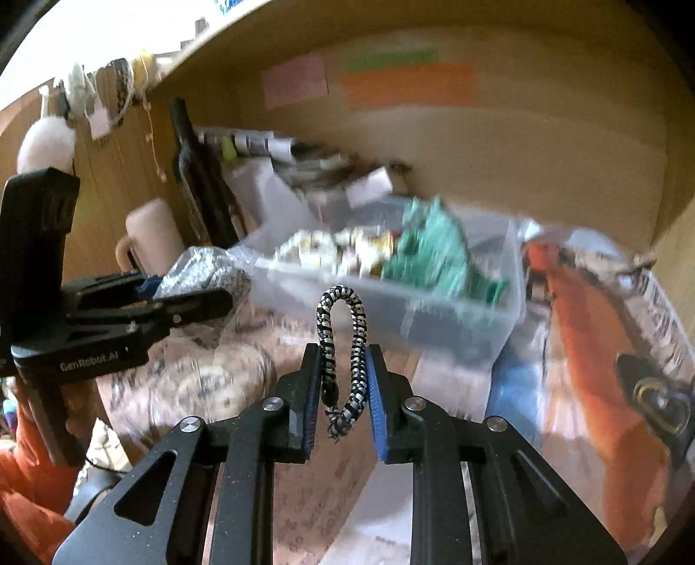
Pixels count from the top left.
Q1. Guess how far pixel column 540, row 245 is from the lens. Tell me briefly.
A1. Pixel column 540, row 245 has a depth from the camera of 12.7 in.

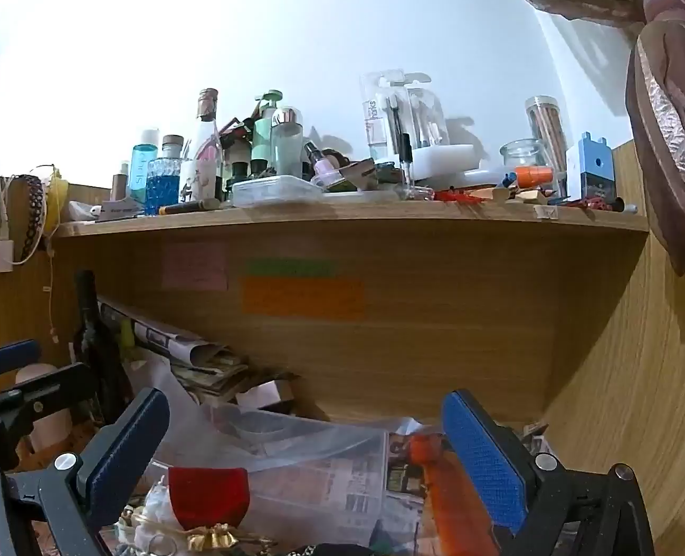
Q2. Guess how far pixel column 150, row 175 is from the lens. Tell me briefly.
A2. Pixel column 150, row 175 has a depth from the camera of 13.7 in.

